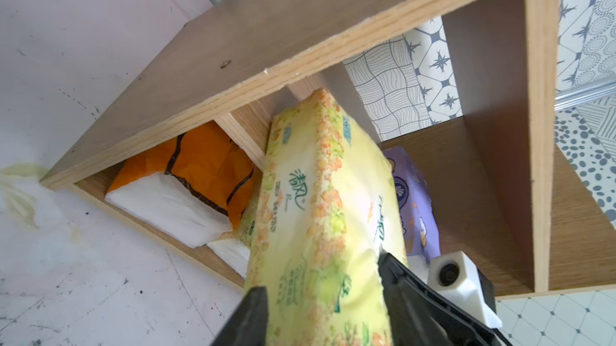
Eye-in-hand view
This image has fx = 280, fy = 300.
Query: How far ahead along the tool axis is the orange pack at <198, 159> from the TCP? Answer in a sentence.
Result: The gripper's remaining advance to be level with the orange pack at <198, 159> is 13.2 cm.
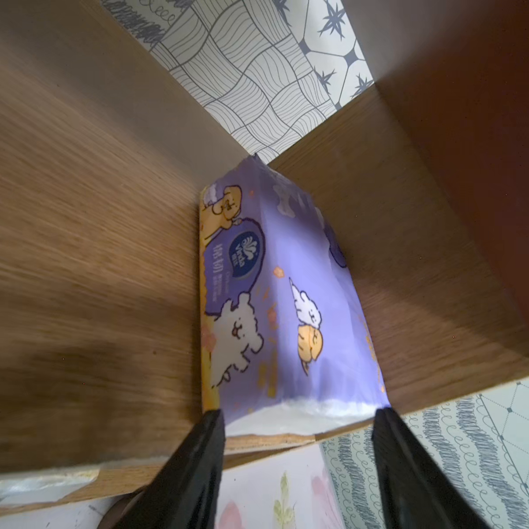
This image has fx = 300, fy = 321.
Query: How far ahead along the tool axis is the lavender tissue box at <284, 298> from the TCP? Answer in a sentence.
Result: The gripper's remaining advance to be level with the lavender tissue box at <284, 298> is 4.3 cm.
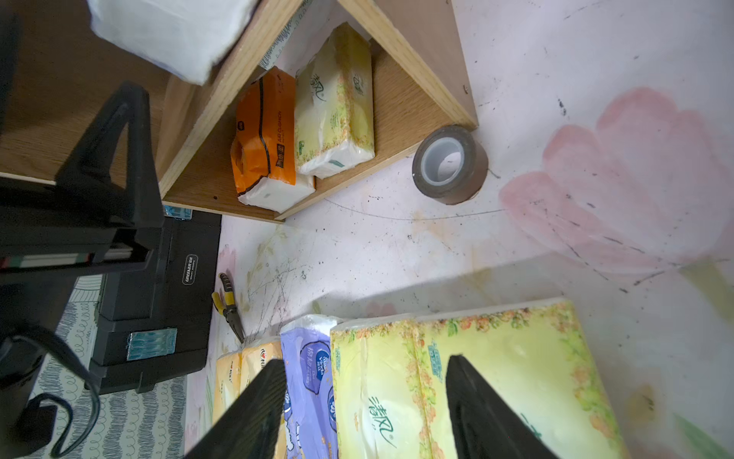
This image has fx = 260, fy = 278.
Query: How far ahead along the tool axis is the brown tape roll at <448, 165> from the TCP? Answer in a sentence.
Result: The gripper's remaining advance to be level with the brown tape roll at <448, 165> is 16.0 cm.
